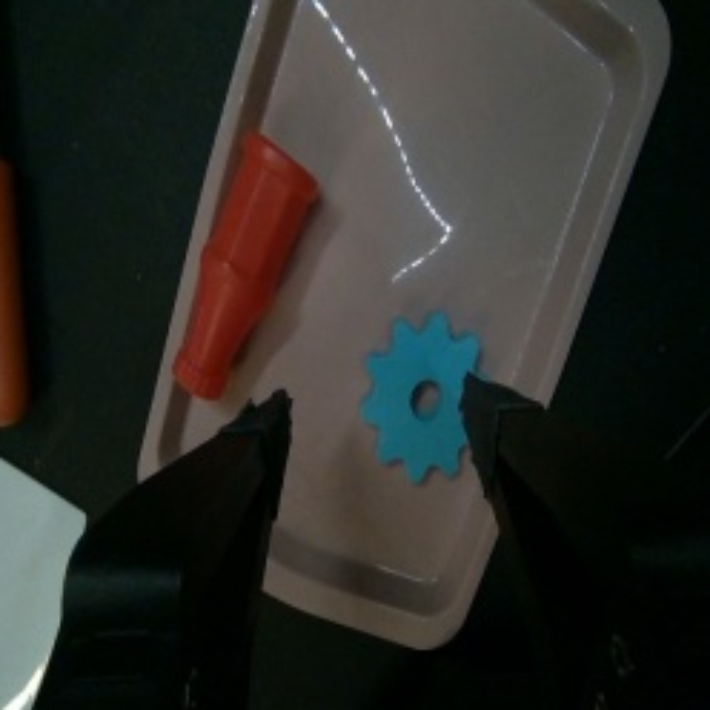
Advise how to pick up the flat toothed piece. Grip it gently by opposite edges
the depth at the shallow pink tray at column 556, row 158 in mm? 179
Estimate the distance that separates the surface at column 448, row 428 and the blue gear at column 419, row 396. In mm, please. 16
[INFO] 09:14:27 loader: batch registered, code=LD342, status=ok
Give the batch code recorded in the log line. The batch code is LD342.
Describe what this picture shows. A pale tray on a dark surface holds a red plastic bottle-shaped object and a blue gear, with two dark gripper fingers reaching in from the bottom.
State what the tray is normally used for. Holding or carrying items
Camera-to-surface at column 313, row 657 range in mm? 205
